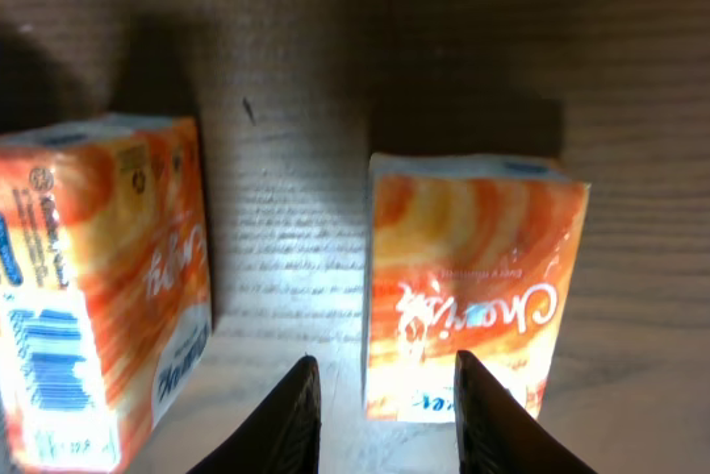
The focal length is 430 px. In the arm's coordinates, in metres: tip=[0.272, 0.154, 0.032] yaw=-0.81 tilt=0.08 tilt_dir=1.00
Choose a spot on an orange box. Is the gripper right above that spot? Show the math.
Orange box: pixel (480, 215)
Where the gripper would land: (379, 350)
Offset right in the image ~ 0.023 m
Offset up in the image ~ 0.036 m
Image right, in the arm's axes = (cos(yaw), sin(yaw)) = (cos(-0.81), sin(-0.81)) = (0.689, -0.724)
Image up, in the arm's axes = (-sin(yaw), cos(yaw)) = (0.724, 0.689)
Move = offset right * image right + offset up * image up = 0.023 * (0.689, -0.724) + 0.036 * (0.724, 0.689) = (0.042, 0.008) m
New position = tip + move = (0.272, 0.154) + (0.042, 0.008) = (0.314, 0.162) m
Length of the move = sqrt(0.042**2 + 0.008**2) = 0.043 m
Lined up (within 0.02 m)? 0.043 >= 0.02, so no
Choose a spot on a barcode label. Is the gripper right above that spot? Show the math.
Barcode label: pixel (69, 416)
Where the gripper would land: (379, 350)
Offset right in the image ~ -0.065 m
Offset up in the image ~ -0.002 m
Image right, in the arm's axes = (cos(yaw), sin(yaw)) = (cos(-0.81), sin(-0.81)) = (0.689, -0.724)
Image up, in the arm's axes = (-sin(yaw), cos(yaw)) = (0.724, 0.689)
Move = offset right * image right + offset up * image up = -0.065 * (0.689, -0.724) + (-0.002) * (0.724, 0.689) = (-0.046, 0.046) m
New position = tip + move = (0.272, 0.154) + (-0.046, 0.046) = (0.226, 0.200) m
Length of the move = sqrt((-0.046)**2 + 0.046**2) = 0.065 m
Lined up (within 0.02 m)? 0.065 >= 0.02, so no
